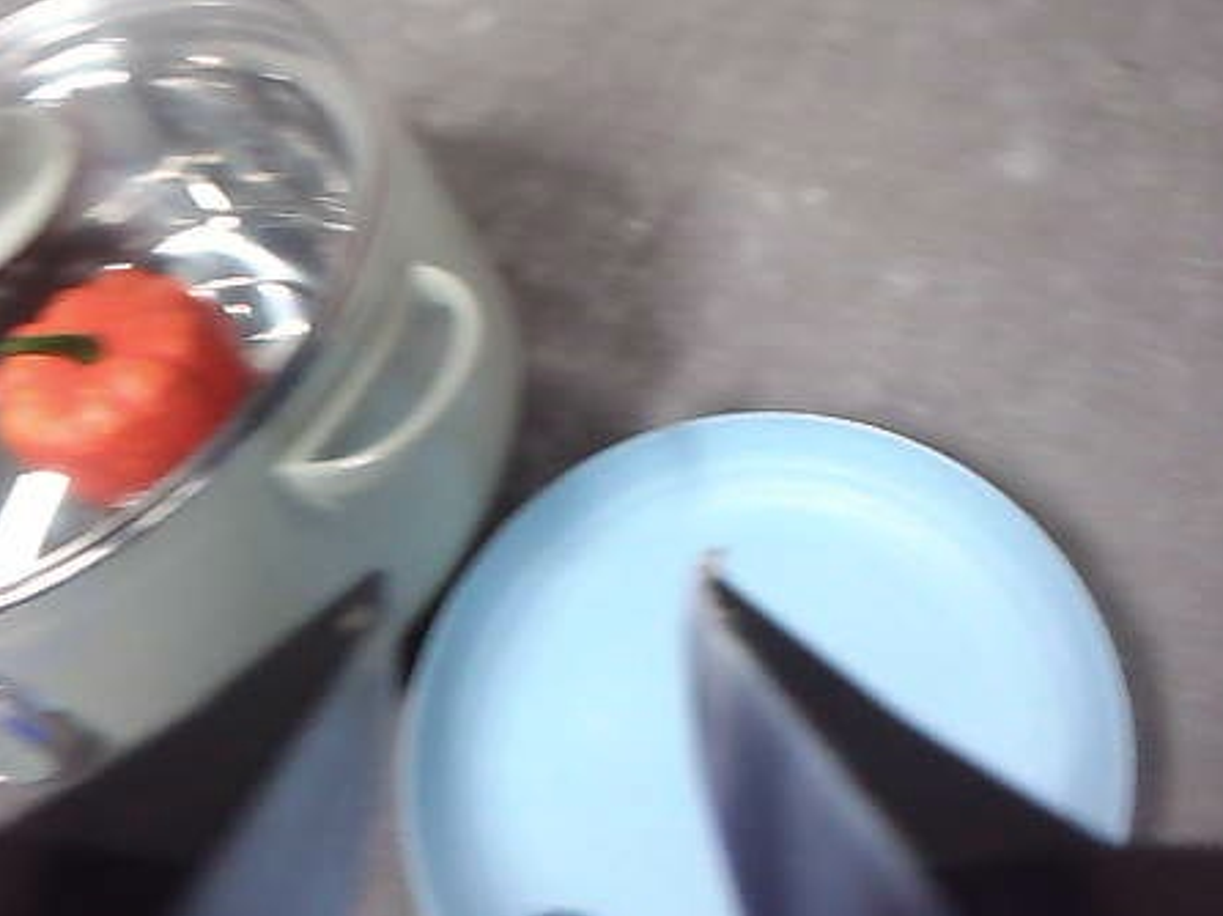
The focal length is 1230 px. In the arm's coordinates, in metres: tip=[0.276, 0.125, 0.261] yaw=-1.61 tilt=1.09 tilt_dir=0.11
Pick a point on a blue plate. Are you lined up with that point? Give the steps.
Blue plate: pixel (892, 582)
Going straight down, the gripper lands: below the picture
Offset right in the picture ~ 0.046 m
Offset up in the picture ~ 0.123 m
Picture right, in the arm's axes = (cos(yaw), sin(yaw)) = (cos(-1.61), sin(-1.61)) = (-0.039, -0.999)
Picture up, in the arm's axes = (-sin(yaw), cos(yaw)) = (0.999, -0.039)
Move = offset right * picture right + offset up * picture up = 0.046 * (-0.039, -0.999) + 0.123 * (0.999, -0.039) = (0.121, -0.051) m
Goal = tip + move = (0.276, 0.125) + (0.121, -0.051) = (0.397, 0.074) m
Distance to move = sqrt(0.121**2 + (-0.051)**2) = 0.131 m
Lined up (within 0.02 m)? 0.131 >= 0.02, so no
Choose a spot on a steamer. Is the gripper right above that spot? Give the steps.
Steamer: pixel (327, 478)
Going straight down, the gripper lands: below the picture
Offset right in the picture ~ -0.092 m
Offset up in the picture ~ 0.115 m
Picture right, in the arm's axes = (cos(yaw), sin(yaw)) = (cos(-1.61), sin(-1.61)) = (-0.039, -0.999)
Picture up, in the arm's axes = (-sin(yaw), cos(yaw)) = (0.999, -0.039)
Move = offset right * picture right + offset up * picture up = -0.092 * (-0.039, -0.999) + 0.115 * (0.999, -0.039) = (0.118, 0.087) m
Goal = tip + move = (0.276, 0.125) + (0.118, 0.087) = (0.394, 0.212) m
Distance to move = sqrt(0.118**2 + 0.087**2) = 0.147 m
Lined up (within 0.02 m)? 0.147 >= 0.02, so no
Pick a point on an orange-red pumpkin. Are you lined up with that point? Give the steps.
Orange-red pumpkin: pixel (113, 379)
Going straight down, the gripper lands: below the picture
Offset right in the picture ~ -0.179 m
Offset up in the picture ~ 0.180 m
Picture right, in the arm's axes = (cos(yaw), sin(yaw)) = (cos(-1.61), sin(-1.61)) = (-0.039, -0.999)
Picture up, in the arm's axes = (-sin(yaw), cos(yaw)) = (0.999, -0.039)
Move = offset right * picture right + offset up * picture up = -0.179 * (-0.039, -0.999) + 0.180 * (0.999, -0.039) = (0.187, 0.172) m
Goal = tip + move = (0.276, 0.125) + (0.187, 0.172) = (0.463, 0.297) m
Distance to move = sqrt(0.187**2 + 0.172**2) = 0.254 m
Lined up (within 0.02 m)? 0.254 >= 0.02, so no
